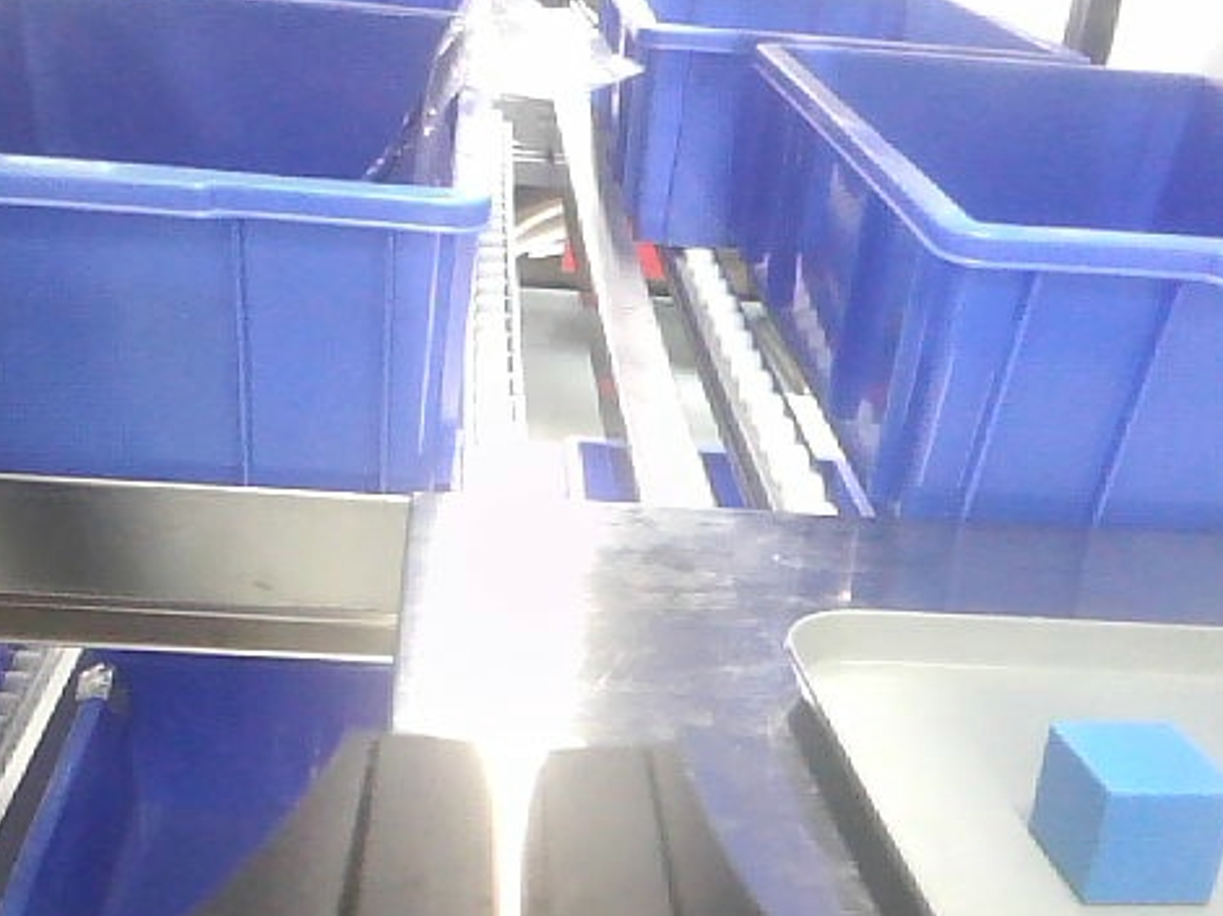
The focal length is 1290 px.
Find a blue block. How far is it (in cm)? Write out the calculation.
Pixel: (1133, 805)
Opposite edges: (1130, 903), (1138, 721)
Apparent size = √((1138 - 1130)² + (903 - 721)²) = 182 px
True size ≈ 4.8 cm
Depth = focal length · true size / apparent size = 1290 · 4.8 / 182 = 34.0 cm
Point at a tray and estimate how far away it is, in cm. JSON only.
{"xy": [925, 683], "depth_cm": 45.4}
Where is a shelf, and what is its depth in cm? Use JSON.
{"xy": [42, 555], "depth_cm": 61.4}
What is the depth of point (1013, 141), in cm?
92.7
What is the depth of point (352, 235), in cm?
53.8
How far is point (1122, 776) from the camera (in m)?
0.337
